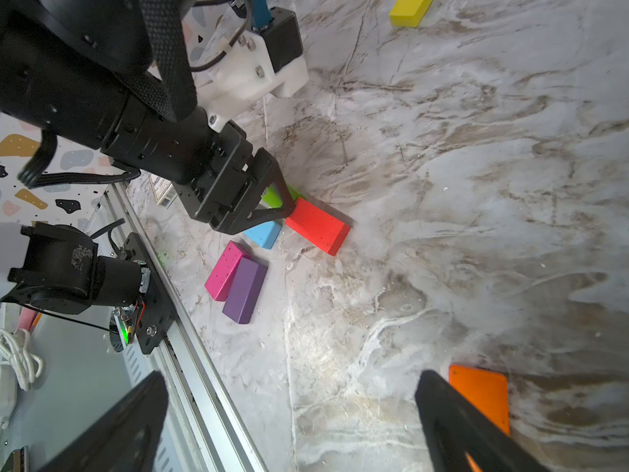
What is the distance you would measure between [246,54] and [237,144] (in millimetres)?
62

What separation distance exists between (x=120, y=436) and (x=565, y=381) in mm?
214

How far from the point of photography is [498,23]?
0.229 meters

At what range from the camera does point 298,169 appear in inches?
11.63

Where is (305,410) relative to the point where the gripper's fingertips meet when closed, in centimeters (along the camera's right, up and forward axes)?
(-0.1, -8.7, 12.9)

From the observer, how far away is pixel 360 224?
0.244 m

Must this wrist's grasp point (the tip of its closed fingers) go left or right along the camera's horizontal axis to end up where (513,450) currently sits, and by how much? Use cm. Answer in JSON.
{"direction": "right", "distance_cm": 5.3}

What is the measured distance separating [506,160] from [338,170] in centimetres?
13.3

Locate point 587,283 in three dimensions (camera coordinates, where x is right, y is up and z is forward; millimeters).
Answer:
(157, -25, 167)

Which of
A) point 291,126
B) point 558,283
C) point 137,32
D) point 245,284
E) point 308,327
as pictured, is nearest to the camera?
point 137,32

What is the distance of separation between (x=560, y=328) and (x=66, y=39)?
0.939 feet

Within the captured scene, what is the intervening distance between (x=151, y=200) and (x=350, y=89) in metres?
0.373

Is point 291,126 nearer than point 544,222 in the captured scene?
No

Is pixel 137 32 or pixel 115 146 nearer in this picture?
pixel 137 32

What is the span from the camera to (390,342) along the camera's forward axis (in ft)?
0.679

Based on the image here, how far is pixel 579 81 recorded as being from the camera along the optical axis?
0.193 m

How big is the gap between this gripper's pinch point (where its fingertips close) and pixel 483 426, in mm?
56

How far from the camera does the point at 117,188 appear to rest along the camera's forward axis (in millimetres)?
524

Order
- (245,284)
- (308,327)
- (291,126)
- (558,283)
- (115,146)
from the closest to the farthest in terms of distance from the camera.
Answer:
(115,146) < (558,283) < (308,327) < (245,284) < (291,126)

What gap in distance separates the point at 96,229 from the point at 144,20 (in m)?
0.584

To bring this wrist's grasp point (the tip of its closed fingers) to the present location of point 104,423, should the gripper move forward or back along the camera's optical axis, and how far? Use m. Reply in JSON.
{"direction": "back", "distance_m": 0.030}

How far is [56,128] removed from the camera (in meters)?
0.130

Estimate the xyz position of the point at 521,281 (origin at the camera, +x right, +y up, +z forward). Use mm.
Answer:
(131, -27, 181)

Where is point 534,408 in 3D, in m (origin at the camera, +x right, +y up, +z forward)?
(0.125, -0.092, 0.163)

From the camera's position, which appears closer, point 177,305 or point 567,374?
point 567,374

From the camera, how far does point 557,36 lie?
0.678 feet

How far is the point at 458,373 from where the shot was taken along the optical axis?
172 millimetres
